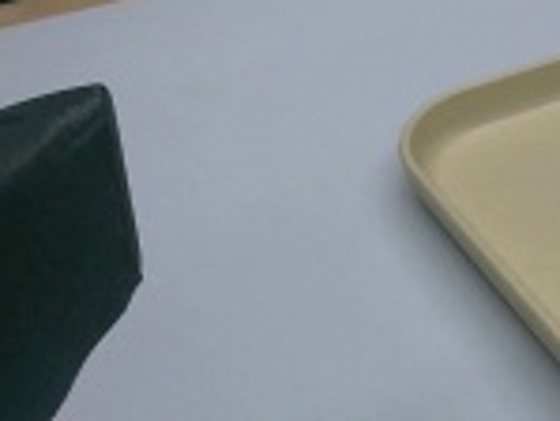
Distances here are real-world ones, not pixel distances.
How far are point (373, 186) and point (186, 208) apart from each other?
56 millimetres

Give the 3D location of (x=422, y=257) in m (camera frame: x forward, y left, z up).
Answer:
(0.213, -0.037, -0.012)

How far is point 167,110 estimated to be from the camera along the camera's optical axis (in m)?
0.311

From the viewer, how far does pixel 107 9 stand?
41.1 centimetres

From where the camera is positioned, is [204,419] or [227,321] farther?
[227,321]

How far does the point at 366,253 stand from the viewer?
0.220 meters

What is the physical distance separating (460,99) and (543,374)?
105 millimetres

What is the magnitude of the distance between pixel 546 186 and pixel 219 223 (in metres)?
0.094

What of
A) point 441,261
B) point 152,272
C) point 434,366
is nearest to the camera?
point 434,366

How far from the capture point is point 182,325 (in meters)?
0.213

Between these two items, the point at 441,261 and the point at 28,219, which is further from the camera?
the point at 441,261

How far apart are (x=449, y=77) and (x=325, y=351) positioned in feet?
0.445

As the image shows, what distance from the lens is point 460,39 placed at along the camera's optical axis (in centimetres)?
31.4

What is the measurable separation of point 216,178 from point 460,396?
119 mm

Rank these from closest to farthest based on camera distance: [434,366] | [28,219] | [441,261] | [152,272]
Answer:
[28,219], [434,366], [441,261], [152,272]

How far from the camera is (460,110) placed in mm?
250

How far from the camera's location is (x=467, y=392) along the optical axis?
174mm

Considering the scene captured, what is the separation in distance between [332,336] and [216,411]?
3.1cm

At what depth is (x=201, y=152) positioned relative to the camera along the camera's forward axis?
28.1 centimetres

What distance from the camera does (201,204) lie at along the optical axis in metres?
0.256

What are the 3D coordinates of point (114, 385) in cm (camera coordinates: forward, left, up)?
(20.2, 3.5, -3.9)

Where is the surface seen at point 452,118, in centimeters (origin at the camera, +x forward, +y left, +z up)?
(24.9, -5.3, 2.8)

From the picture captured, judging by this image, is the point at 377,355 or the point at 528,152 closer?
the point at 377,355
